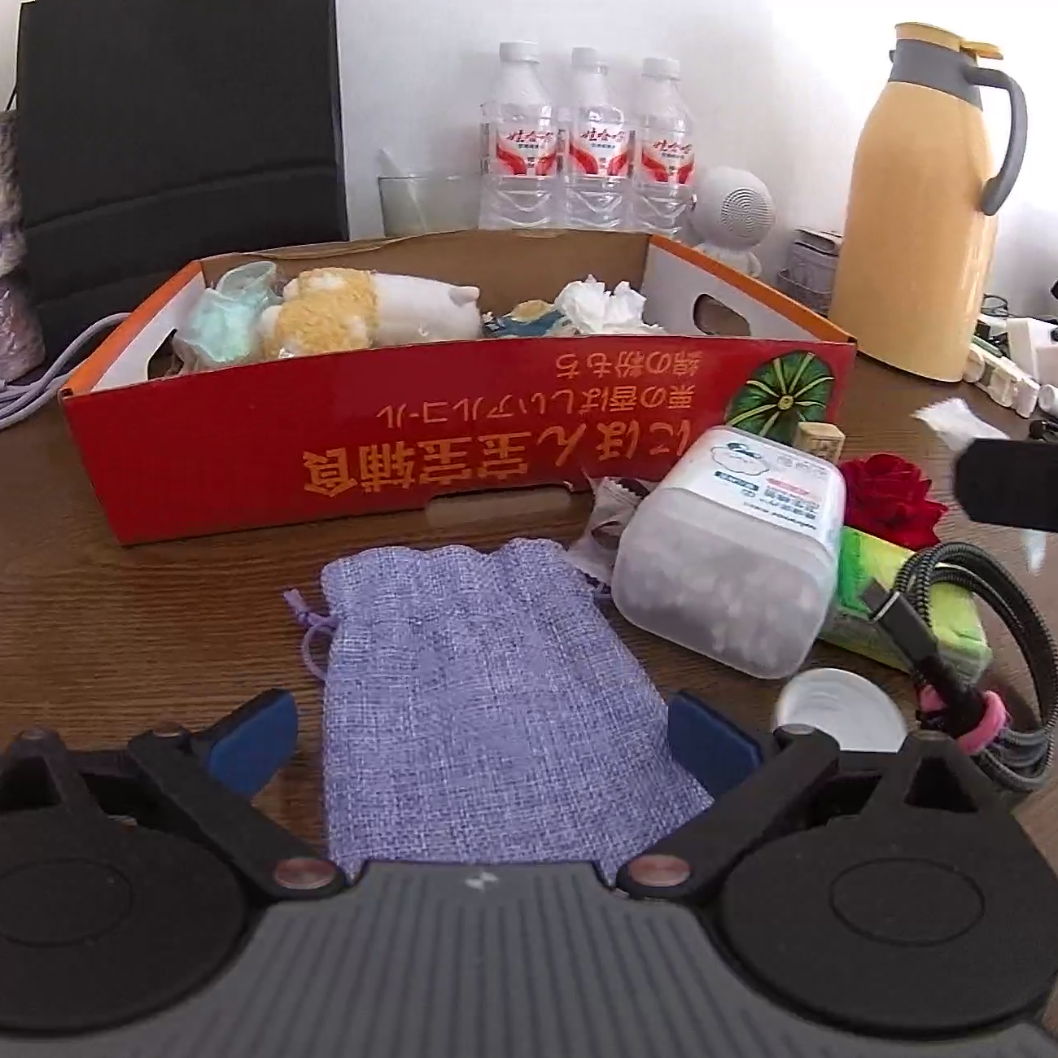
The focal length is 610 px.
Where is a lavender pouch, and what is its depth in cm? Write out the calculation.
Pixel: (492, 725)
Endpoints: (323, 734), (657, 693)
Apparent size = √((657 - 323)² + (734 - 693)²) = 337 px
Actual size ≈ 8.9 cm
Depth = focal length · actual size / apparent size = 610 · 8.9 / 337 = 16.1 cm
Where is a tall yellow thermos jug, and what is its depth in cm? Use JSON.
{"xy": [926, 196], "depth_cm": 31.5}
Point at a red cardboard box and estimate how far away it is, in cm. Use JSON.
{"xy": [365, 431], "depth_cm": 20.9}
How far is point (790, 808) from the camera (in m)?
0.070
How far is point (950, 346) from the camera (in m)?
0.372
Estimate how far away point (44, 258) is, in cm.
33.4
